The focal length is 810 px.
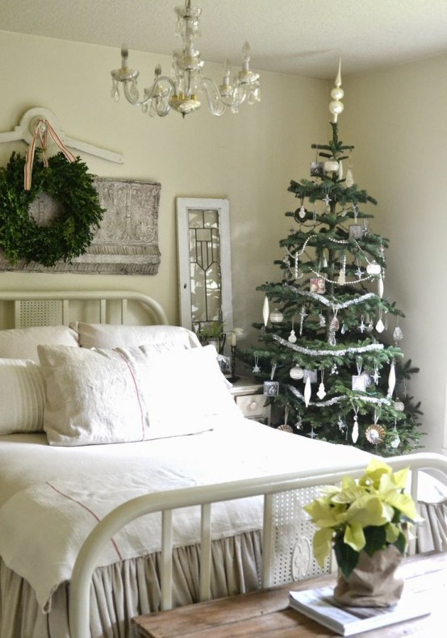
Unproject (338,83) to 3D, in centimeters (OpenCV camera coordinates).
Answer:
(57, -116, 397)

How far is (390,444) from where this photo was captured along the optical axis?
4.00 meters

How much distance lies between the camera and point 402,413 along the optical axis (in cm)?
407

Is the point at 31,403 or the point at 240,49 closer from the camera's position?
the point at 31,403

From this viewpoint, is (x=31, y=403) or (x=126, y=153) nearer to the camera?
(x=31, y=403)

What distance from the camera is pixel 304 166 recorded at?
192 inches

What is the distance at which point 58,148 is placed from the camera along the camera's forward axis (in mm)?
4031

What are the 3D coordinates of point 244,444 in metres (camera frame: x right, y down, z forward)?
(0.08, 0.49, 3.14)

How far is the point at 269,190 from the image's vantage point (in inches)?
188

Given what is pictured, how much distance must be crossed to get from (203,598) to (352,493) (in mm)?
504

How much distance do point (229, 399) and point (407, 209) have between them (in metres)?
1.60

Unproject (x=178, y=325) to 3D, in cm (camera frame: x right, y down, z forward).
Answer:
(-25, 4, 451)

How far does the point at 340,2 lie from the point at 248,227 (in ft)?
5.09

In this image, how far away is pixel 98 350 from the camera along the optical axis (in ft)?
11.2

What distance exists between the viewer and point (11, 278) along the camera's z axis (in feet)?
13.0

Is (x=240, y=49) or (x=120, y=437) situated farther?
(x=240, y=49)

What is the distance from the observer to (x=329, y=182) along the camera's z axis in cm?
413

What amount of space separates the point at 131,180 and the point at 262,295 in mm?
1084

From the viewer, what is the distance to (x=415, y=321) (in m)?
4.41

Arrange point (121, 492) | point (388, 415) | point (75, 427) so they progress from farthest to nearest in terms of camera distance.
point (388, 415) > point (75, 427) > point (121, 492)

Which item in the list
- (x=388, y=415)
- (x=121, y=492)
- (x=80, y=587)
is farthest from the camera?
(x=388, y=415)

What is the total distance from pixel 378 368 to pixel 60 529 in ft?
7.62

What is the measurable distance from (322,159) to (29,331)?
7.42ft
